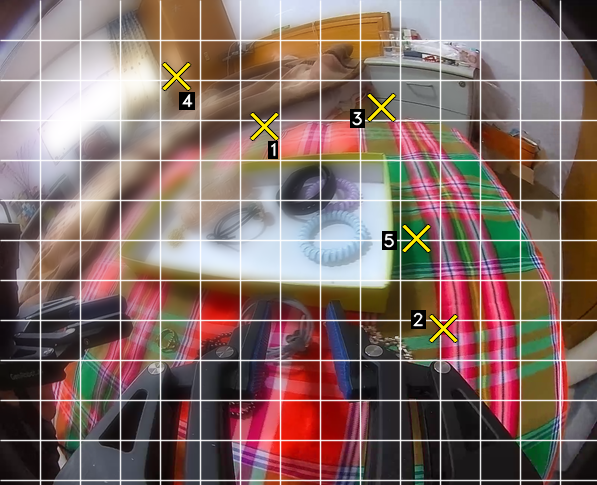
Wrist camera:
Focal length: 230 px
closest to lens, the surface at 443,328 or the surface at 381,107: the surface at 443,328
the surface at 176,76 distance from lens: 1.475 metres
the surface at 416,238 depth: 0.169 metres
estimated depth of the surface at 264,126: 0.557 metres
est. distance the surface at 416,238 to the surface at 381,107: 0.813 metres
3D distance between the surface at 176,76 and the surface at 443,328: 2.488 metres
